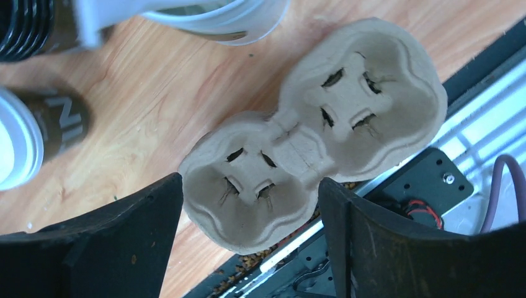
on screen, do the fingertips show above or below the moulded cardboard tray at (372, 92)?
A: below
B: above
A
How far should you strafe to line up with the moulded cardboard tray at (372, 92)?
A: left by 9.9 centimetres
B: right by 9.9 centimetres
B
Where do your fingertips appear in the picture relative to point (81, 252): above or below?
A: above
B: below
A
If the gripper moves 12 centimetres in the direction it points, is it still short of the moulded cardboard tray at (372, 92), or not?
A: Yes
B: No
B
